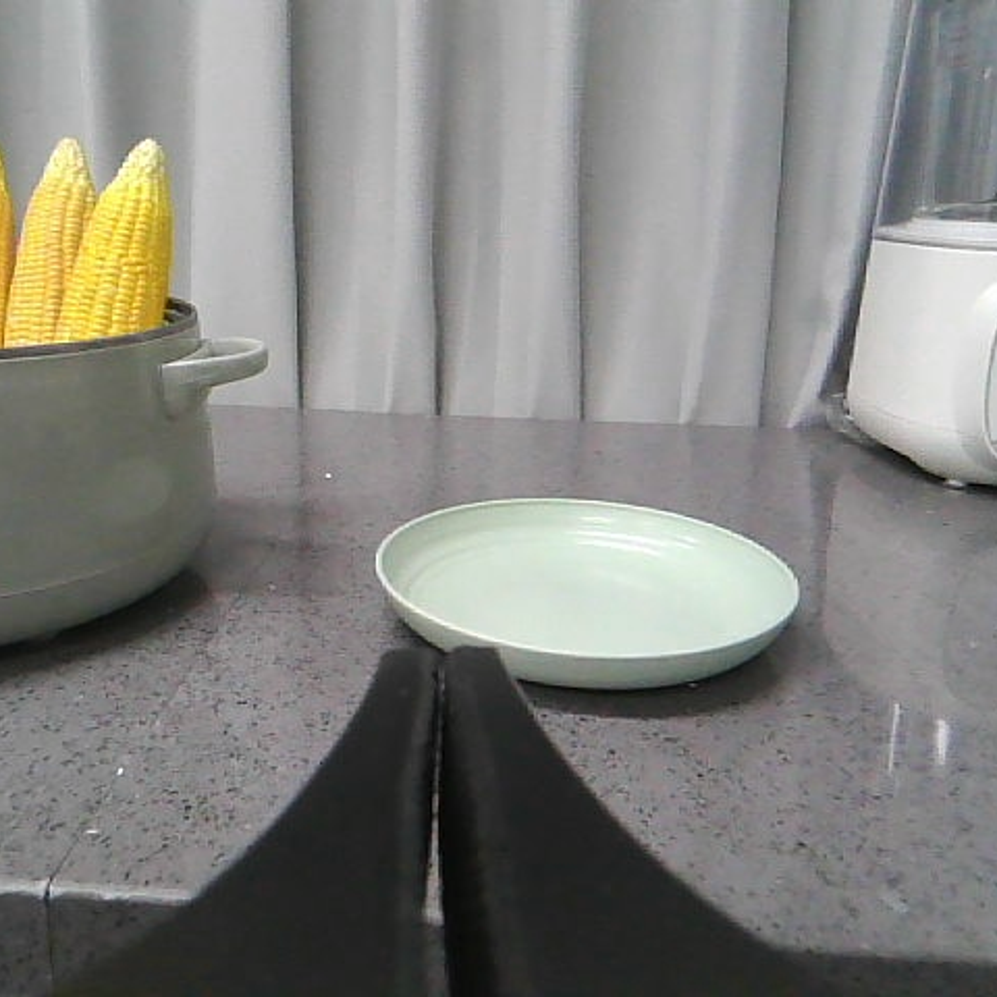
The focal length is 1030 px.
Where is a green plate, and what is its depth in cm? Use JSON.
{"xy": [586, 586], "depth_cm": 52.0}
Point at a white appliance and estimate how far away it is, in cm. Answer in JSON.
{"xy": [993, 314], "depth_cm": 66.4}
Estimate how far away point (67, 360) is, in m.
0.420
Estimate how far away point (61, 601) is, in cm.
43.5
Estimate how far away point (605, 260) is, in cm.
88.4
